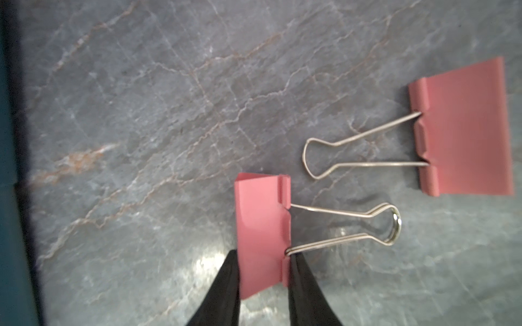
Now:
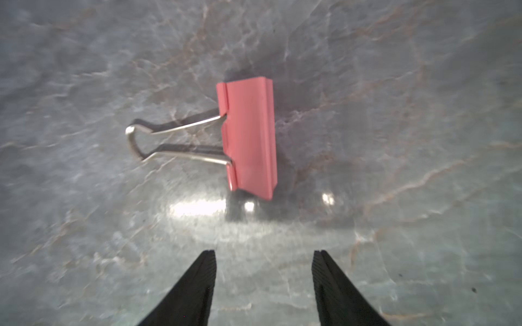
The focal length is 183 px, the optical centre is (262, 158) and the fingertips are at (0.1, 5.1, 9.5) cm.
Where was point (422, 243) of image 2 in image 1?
out of view
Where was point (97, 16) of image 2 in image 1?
[280, 40]
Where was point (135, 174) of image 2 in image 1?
[303, 196]
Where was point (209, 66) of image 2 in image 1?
[392, 69]
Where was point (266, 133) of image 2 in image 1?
[505, 118]
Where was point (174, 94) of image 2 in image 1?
[353, 102]
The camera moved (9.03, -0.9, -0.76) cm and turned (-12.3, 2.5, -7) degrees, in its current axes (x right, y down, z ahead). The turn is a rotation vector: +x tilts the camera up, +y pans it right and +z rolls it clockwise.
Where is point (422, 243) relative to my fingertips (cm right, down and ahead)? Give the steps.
Match in image 1: out of view, so can't triangulate
Depth ≈ 11.1 cm
Right of the camera ≈ 9.7 cm
Down from the camera ≈ 4.8 cm
From the fingertips = (right, down, depth) - fingertips = (9.7, 4.8, 11.1) - (0.1, 5.1, 9.5) = (9.6, -0.3, 1.6) cm
Between the fingers? no
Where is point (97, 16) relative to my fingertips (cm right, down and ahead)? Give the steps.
Match in image 1: (280, 40)
Lens distortion: small
Without the rotation = (280, 40) rotated by (12.3, -2.5, 7) degrees = (294, -21)
Parallax in x = 294 - 97 = 197 px
Pixels from centre = 294 - 262 = 32 px
Depth = (focal length * move right - pixels from centre * move ahead) / parallax = (183 * 9.03 - 32 * (-0.76)) / 197 = (1652.49 - (-24.32)) / 197 = 1676.81 / 197 = 8.5 cm
Right of the camera ≈ -7.7 cm
Down from the camera ≈ -6.2 cm
From the fingertips = (right, down, depth) - fingertips = (-7.7, -6.2, 8.5) - (0.1, 5.1, 9.5) = (-7.8, -11.3, -1.0) cm
Between the fingers? no
